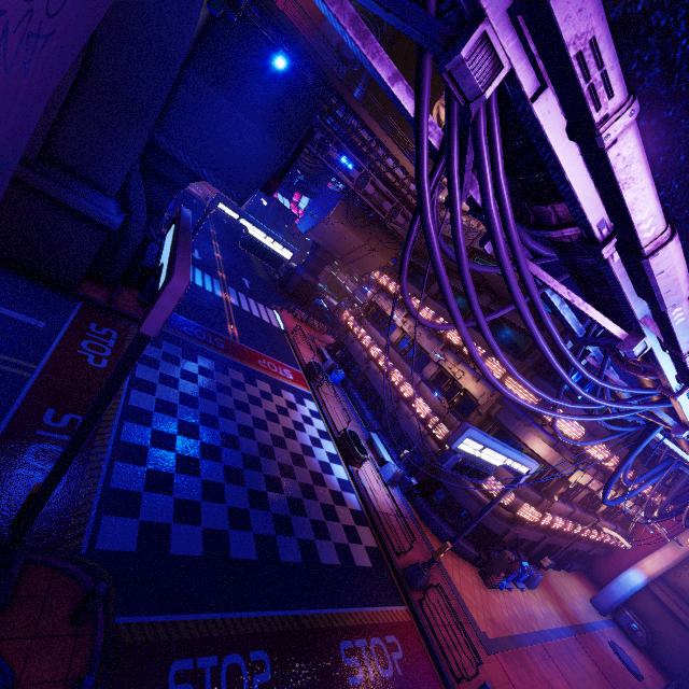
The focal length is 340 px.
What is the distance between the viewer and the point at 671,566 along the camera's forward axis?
81.4ft

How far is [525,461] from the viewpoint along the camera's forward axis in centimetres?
1241

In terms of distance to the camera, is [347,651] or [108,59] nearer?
[347,651]

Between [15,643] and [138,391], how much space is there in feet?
27.6

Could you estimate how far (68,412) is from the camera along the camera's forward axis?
1077 centimetres

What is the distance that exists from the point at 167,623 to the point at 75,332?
11350 mm

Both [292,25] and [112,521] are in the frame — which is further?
[292,25]

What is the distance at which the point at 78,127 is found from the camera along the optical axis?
13.4 metres

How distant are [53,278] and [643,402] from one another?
21.7 m

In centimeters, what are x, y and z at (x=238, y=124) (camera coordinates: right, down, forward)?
(-467, -970, 1518)

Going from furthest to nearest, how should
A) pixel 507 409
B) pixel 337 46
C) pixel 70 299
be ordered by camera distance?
pixel 337 46, pixel 507 409, pixel 70 299

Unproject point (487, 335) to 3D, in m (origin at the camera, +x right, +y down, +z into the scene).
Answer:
(2.06, -0.13, 4.97)

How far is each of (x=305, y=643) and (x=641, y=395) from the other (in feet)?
35.9

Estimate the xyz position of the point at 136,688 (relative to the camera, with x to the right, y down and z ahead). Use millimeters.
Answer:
(-4138, 6833, 6844)

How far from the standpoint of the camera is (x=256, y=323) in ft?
93.8

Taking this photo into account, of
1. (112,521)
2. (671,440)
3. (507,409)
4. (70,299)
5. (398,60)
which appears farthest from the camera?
(398,60)

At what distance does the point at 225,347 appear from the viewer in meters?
21.4

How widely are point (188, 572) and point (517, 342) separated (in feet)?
62.3

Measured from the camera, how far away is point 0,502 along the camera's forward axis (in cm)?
785

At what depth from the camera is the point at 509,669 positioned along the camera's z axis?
14.1m

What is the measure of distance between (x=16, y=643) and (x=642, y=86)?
11.2 m

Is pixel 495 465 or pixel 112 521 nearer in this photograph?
pixel 112 521

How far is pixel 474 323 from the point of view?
19.4ft
